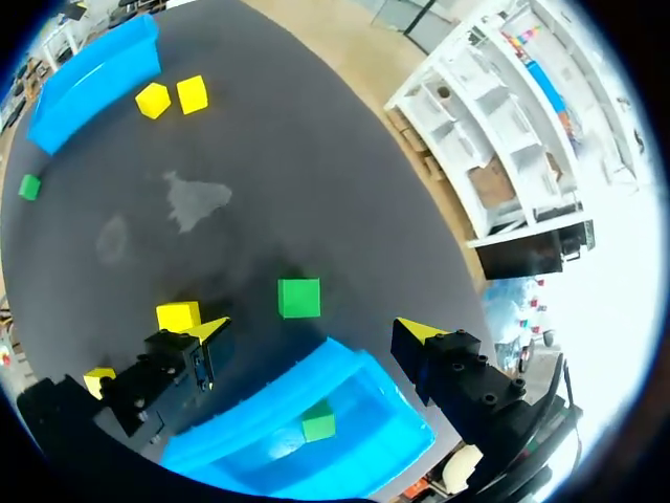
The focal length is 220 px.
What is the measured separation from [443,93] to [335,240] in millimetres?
1274

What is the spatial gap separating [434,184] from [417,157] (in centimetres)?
20.7

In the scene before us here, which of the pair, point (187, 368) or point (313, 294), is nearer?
point (187, 368)

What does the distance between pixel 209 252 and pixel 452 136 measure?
136.3 cm

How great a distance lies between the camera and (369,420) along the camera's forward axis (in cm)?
18.2

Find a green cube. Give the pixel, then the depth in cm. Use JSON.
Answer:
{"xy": [300, 299], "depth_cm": 16.3}

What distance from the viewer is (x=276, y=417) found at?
11.0 cm

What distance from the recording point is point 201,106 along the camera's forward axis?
188 mm

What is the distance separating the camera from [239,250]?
18.3cm

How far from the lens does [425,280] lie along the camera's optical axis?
0.234 meters

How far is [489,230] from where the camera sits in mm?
1119

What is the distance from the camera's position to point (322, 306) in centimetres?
19.6

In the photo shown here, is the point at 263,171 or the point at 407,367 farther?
the point at 263,171

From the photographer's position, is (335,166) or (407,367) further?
(335,166)

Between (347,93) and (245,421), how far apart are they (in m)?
0.374

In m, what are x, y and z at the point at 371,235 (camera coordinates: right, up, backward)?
(0.050, 0.010, -0.222)

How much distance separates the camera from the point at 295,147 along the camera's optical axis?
0.703 ft

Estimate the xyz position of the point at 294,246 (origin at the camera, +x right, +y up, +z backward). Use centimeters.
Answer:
(-2.4, -0.2, -19.8)
